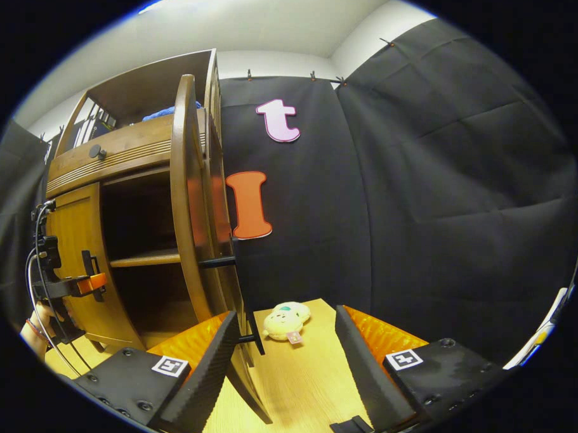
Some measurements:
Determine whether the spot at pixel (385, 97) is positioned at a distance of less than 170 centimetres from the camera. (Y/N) Y
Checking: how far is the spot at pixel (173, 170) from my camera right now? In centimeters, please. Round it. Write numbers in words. thirteen centimetres
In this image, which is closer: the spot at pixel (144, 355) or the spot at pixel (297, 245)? the spot at pixel (144, 355)
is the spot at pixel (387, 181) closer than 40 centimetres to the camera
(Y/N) N
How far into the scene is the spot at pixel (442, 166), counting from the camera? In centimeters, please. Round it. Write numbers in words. sixty centimetres
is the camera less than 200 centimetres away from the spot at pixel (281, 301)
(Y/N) Y
